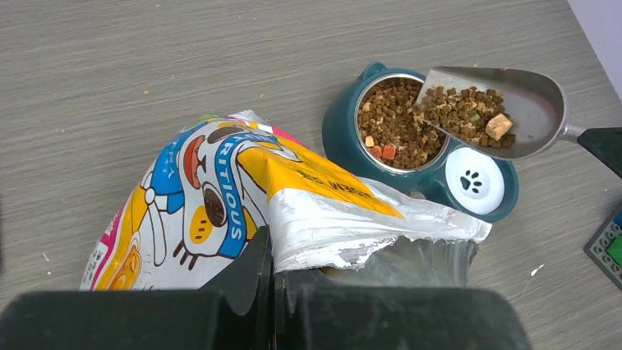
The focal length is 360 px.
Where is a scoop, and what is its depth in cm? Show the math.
Position in the image: (533, 94)
Edge pixels: (518, 158), (533, 72)
Apparent size = √((533 − 518)² + (158 − 72)²) = 87 px
True size ≈ 7.6 cm
Depth = focal length × true size ÷ apparent size = 360 × 7.6 ÷ 87 = 31.4 cm
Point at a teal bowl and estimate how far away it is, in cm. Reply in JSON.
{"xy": [466, 181], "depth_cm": 46.7}
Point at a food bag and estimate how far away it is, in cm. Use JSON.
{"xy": [233, 179], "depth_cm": 16.4}
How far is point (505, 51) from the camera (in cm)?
55.8
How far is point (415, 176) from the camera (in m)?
0.408
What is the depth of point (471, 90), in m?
0.347
